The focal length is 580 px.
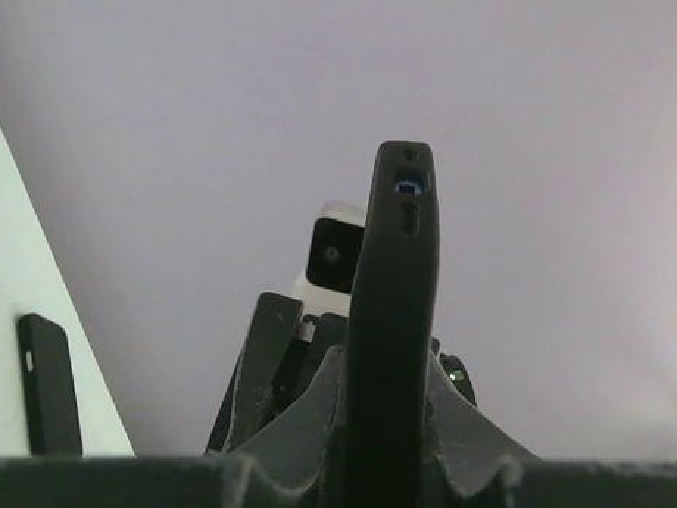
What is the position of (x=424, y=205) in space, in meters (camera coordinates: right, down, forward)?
(0.015, -0.009, 0.101)

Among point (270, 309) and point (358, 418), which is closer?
point (358, 418)

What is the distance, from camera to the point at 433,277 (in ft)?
0.299

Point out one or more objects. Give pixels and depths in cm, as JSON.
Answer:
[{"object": "cased phone", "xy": [398, 311], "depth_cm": 8.8}]

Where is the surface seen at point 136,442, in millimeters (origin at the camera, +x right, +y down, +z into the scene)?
(-295, 276, 852)

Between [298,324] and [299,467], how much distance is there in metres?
0.205

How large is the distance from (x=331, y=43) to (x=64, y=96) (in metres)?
0.350

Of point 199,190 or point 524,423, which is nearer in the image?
point 199,190

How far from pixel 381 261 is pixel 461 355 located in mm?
826

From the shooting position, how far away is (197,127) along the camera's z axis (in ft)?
2.607

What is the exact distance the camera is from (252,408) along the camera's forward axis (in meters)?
0.232

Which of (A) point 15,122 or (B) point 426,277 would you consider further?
(A) point 15,122

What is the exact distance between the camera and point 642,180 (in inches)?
34.26

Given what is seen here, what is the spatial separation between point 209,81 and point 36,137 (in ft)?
0.756

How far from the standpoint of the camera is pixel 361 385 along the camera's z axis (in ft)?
0.283

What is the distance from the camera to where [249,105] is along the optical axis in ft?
2.614

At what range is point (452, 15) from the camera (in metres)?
0.805

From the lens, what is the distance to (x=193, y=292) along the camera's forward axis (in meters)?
0.827
